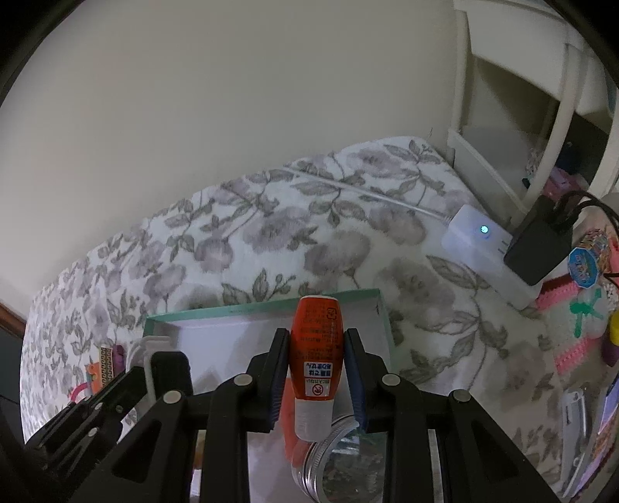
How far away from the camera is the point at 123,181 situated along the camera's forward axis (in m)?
0.293

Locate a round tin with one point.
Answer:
[332, 461]

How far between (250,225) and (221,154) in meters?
0.145

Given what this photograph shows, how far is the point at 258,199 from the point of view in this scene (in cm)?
29.5

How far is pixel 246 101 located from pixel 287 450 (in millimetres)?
387

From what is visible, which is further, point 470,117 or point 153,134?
point 470,117

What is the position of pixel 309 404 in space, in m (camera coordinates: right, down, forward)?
(-0.002, 0.063, 0.101)

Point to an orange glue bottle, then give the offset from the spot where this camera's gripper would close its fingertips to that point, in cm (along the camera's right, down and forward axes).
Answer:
[317, 341], offset (0.1, -0.5, -2.1)

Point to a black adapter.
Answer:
[537,247]

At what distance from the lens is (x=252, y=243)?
259 millimetres

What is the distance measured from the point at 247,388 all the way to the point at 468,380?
0.177 m

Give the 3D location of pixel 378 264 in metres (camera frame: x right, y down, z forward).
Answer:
(0.061, -0.008, 0.219)

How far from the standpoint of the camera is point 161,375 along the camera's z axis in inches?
4.16

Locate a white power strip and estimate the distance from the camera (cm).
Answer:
(483,244), 17.7 cm

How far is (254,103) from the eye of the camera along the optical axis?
0.259 meters

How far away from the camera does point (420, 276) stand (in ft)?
0.674

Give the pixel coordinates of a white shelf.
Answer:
(516, 55)

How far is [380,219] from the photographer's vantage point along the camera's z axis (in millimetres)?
245

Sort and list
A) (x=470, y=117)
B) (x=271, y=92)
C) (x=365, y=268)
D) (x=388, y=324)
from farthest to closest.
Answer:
(x=470, y=117)
(x=271, y=92)
(x=365, y=268)
(x=388, y=324)

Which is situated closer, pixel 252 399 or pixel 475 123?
pixel 252 399

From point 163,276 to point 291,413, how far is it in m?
0.232

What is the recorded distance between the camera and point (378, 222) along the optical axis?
0.243 m
